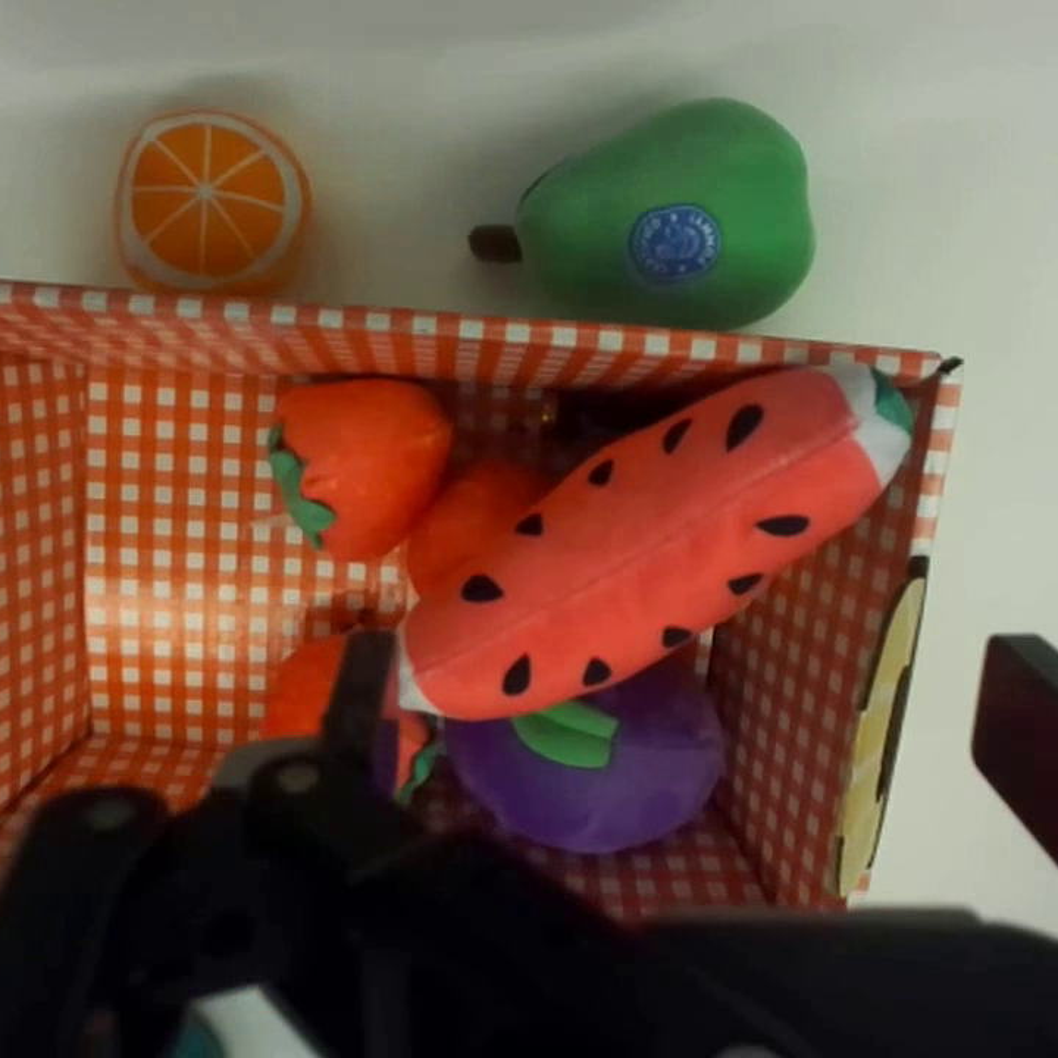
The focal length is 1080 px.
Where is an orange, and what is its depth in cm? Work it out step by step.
Position in the image: (209, 203)
Edges: (117, 198), (310, 206)
Size in the image = √((310 - 117)² + (206 - 198)²) = 193 px
Physical size ≈ 5.3 cm
Depth = focal length × physical size / size in the image = 1080 × 5.3 / 193 = 29.7 cm
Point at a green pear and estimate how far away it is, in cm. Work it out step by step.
Position in the image: (691, 221)
Edges: (547, 296), (805, 167)
Size in the image = √((805 - 547)² + (296 - 167)²) = 288 px
Physical size ≈ 7.5 cm
Depth = focal length × physical size / size in the image = 1080 × 7.5 / 288 = 28.1 cm
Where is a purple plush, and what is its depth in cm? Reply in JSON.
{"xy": [595, 764], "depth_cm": 29.8}
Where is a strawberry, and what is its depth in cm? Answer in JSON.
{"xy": [365, 463], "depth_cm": 29.9}
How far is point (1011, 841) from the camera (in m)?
0.395
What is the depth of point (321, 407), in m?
0.306
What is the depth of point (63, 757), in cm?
36.1
